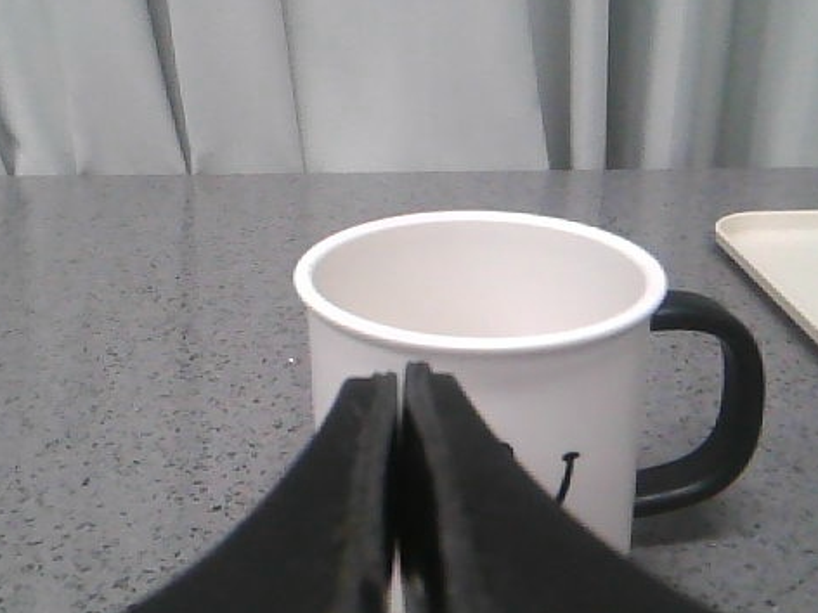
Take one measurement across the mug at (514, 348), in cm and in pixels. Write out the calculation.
True span ≈ 13.7 cm
Edge pixels: (299, 258), (753, 450)
Span in the image = √((753 − 299)² + (450 − 258)²) = 493 px
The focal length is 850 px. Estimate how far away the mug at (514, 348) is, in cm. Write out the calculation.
Depth = focal length × true span ÷ span in the image = 850 × 13.7 ÷ 493 = 23.6 cm
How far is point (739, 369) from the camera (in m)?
0.230
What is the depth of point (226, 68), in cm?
62.0
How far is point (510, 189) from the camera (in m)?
0.601
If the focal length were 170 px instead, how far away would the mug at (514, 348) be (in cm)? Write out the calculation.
Depth = focal length × true span ÷ span in the image = 170 × 13.7 ÷ 493 = 4.7 cm
